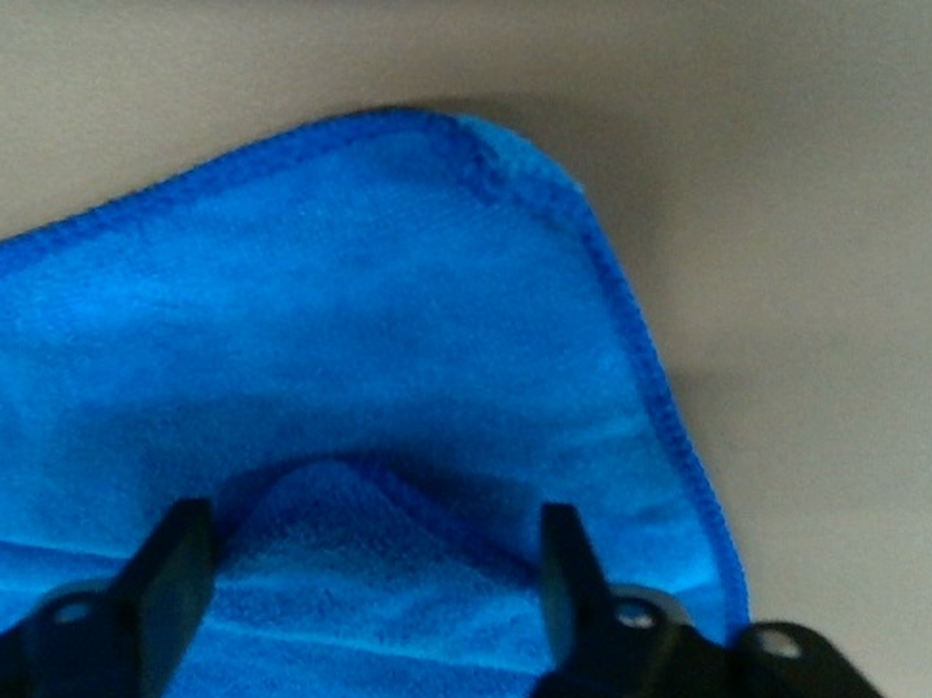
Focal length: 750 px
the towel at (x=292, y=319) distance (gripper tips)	0.060 meters
